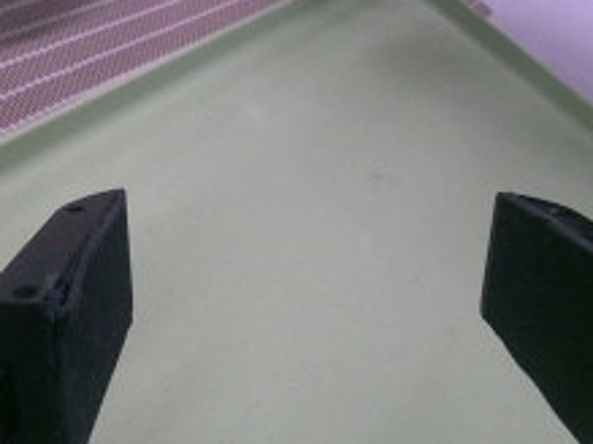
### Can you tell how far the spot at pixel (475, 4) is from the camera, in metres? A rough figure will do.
0.41 metres.

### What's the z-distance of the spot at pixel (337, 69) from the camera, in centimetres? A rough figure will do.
29 centimetres.

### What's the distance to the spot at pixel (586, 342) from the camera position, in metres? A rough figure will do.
0.08 metres.

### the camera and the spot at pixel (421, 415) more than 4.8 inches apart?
Yes.

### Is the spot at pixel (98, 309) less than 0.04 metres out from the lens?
No.

